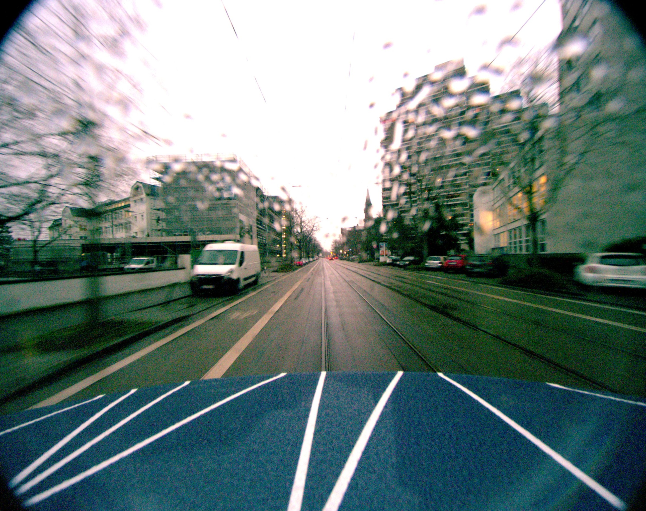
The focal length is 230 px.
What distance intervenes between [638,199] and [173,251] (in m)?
60.1

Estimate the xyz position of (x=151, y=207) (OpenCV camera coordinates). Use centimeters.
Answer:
(-4029, -1180, 5304)

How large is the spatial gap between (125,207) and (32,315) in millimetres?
76128

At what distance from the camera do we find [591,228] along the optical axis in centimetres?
1709

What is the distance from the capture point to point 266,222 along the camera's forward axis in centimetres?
6566

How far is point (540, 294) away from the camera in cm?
893

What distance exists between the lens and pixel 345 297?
30.8 feet

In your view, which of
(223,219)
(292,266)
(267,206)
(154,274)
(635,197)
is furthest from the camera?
(267,206)

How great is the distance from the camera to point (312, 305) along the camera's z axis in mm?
7878

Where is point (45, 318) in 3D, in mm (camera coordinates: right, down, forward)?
(-8429, 1822, 6869)

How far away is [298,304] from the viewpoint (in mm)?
8041

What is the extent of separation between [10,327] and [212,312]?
496 cm

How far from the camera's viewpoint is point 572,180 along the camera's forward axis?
1747 centimetres

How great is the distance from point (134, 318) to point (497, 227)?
4117 cm

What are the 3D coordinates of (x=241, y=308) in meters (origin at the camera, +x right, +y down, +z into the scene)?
(-2.88, 1.76, 7.91)

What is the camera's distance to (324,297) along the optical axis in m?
9.40

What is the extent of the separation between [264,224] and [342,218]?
4349 centimetres

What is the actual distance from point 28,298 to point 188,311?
14.5 feet

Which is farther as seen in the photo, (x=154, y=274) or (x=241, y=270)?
(x=154, y=274)

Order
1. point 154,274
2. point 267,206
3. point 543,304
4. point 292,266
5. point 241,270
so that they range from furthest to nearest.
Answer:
point 267,206 → point 292,266 → point 154,274 → point 241,270 → point 543,304

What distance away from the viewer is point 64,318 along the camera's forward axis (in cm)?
676

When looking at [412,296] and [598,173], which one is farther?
[598,173]

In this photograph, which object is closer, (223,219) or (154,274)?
(154,274)
